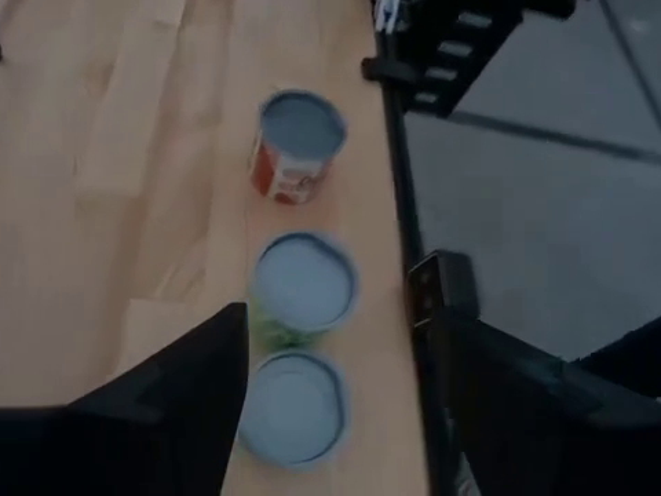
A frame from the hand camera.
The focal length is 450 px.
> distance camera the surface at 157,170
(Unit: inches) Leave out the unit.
12.9
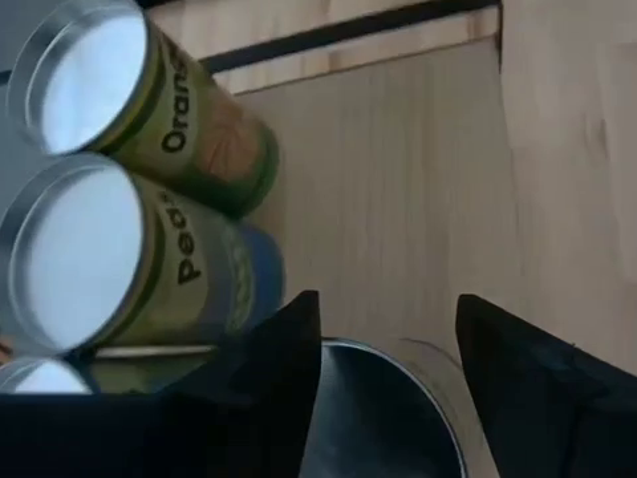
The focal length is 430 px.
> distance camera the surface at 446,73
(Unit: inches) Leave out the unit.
8.1
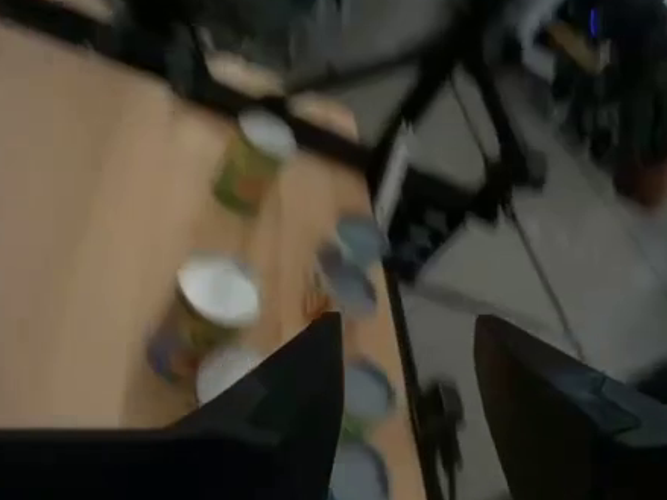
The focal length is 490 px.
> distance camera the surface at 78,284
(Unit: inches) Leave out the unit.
16.7
